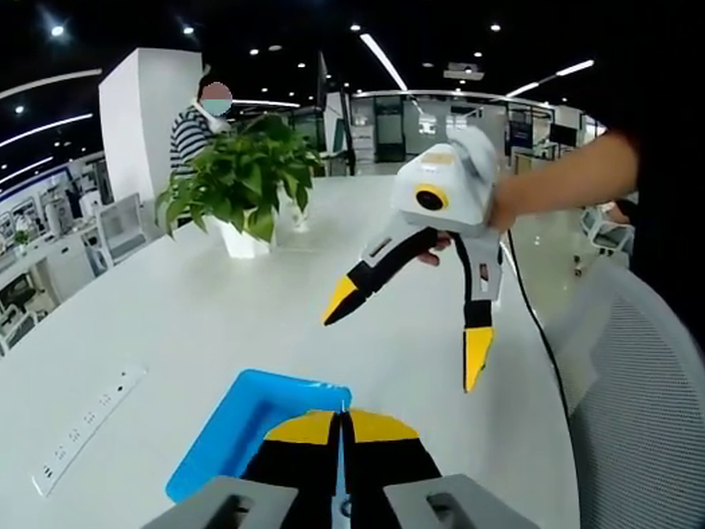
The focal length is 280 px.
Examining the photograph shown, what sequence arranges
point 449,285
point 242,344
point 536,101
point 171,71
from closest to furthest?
point 242,344 → point 449,285 → point 171,71 → point 536,101

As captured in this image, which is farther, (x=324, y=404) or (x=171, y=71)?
(x=171, y=71)

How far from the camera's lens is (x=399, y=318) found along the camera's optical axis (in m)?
0.428

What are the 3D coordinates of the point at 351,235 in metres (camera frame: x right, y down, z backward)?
(-0.003, -0.079, -0.771)

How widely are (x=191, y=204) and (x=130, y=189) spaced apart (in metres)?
2.953

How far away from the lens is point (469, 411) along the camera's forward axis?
0.264m

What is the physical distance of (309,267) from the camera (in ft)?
1.995

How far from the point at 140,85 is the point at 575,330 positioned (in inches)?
142.07

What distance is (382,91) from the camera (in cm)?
541.5

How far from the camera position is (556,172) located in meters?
0.224

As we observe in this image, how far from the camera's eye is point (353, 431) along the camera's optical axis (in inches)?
3.41

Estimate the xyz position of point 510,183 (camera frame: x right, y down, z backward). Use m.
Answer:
(0.161, -0.084, -0.248)

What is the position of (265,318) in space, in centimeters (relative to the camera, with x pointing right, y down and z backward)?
(-14.3, 8.9, -44.5)

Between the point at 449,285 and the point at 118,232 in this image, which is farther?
the point at 118,232

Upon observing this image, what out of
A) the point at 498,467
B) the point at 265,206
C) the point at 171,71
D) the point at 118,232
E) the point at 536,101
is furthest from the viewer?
the point at 536,101

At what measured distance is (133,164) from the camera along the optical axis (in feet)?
7.469

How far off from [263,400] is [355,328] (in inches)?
6.96

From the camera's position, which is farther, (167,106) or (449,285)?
(167,106)

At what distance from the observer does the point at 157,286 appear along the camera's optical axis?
0.574 m

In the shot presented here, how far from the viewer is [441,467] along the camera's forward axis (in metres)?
0.208

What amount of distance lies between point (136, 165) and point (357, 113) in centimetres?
484.2

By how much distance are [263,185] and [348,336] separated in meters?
0.349

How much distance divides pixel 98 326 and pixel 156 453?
40.8cm
